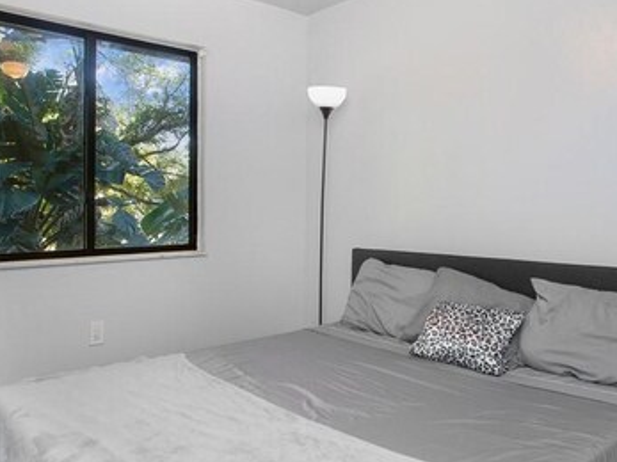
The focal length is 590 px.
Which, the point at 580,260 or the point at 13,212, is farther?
the point at 13,212

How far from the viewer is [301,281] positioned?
432 centimetres

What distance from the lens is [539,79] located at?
9.34 feet

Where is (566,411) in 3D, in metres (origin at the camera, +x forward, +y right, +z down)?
(1.91, 0.87, 0.61)

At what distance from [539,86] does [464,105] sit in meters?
0.45

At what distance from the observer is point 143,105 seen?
3710mm

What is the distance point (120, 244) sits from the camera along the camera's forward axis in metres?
3.63

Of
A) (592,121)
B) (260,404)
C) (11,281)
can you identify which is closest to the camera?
(260,404)

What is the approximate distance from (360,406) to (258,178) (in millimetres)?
2313

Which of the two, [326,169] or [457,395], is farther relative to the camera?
[326,169]

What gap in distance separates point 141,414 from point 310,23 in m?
3.14

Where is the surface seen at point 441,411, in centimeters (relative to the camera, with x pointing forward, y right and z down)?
(195, 45, 61)

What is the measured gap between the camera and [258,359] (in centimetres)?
259

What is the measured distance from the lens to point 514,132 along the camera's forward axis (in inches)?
117

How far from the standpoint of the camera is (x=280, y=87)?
4.14m

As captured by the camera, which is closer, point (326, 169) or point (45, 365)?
point (45, 365)

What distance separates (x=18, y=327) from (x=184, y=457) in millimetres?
1985

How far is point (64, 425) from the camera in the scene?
1.84 meters

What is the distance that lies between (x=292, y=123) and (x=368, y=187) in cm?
81

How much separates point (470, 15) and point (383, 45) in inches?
25.8

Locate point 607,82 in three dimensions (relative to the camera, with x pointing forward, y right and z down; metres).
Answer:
(2.59, 1.38, -0.69)

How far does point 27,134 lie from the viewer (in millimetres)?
3307

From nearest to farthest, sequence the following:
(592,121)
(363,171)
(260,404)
(260,404) < (592,121) < (363,171)
